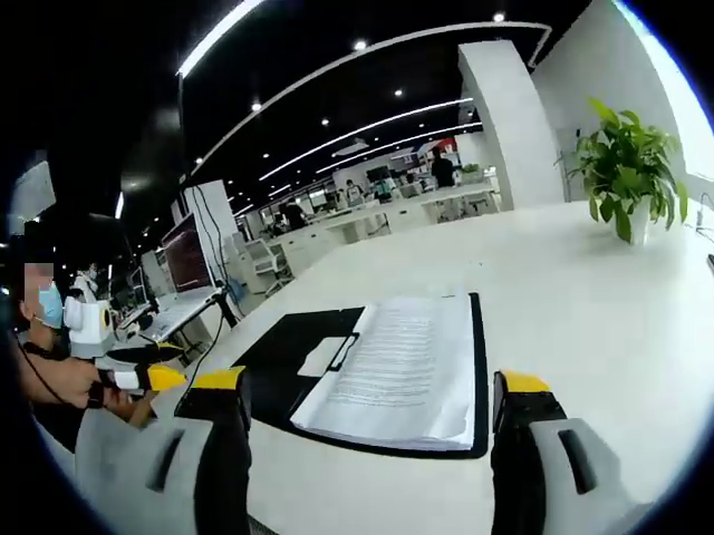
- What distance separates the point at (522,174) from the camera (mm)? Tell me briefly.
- Looking through the camera, the point at (522,174) is about 2101 mm away.
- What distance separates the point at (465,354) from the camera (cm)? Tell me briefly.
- The distance from the camera to the point at (465,354) is 25.1 cm.
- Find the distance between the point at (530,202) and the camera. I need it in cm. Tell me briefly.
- Relative to the camera, the point at (530,202) sits at a depth of 221.4 cm.
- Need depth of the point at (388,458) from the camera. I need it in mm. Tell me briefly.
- Along the camera's viewing axis, the point at (388,458) is 169 mm out.
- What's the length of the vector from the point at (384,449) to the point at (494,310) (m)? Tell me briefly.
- As the crow flies, the point at (384,449) to the point at (494,310) is 0.257 m.
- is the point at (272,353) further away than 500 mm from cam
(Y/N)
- N
